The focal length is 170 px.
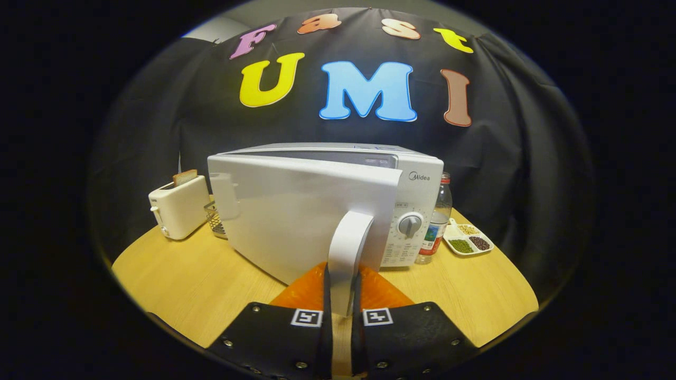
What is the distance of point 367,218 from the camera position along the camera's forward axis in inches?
4.81

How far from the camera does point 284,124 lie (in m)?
0.572

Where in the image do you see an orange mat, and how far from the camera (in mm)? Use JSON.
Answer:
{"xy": [380, 290], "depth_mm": 95}

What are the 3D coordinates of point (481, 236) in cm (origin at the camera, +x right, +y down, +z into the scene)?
(39.0, 12.7, 36.0)

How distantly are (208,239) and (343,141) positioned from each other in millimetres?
555

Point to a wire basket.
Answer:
[216, 219]

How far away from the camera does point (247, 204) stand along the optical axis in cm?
19.1

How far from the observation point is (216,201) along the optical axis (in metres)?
0.249

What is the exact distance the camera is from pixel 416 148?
54.7 centimetres

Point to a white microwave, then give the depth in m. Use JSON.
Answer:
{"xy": [416, 184], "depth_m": 0.216}

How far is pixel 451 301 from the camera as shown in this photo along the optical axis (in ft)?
0.662

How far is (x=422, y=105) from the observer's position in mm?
480

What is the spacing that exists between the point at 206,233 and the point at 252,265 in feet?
0.749

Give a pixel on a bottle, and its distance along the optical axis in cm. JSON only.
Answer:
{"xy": [439, 222], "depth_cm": 27.1}

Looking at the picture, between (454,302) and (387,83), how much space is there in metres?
0.720

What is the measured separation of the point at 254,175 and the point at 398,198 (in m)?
0.181

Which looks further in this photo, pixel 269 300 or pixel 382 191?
pixel 269 300

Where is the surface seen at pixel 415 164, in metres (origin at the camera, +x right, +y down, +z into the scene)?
(0.093, -0.047, 0.203)

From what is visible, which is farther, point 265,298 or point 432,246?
point 432,246

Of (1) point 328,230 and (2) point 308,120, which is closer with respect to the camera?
(1) point 328,230

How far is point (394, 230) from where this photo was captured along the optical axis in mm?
252

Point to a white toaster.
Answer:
(178,206)

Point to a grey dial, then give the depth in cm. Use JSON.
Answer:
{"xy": [410, 226], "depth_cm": 23.8}
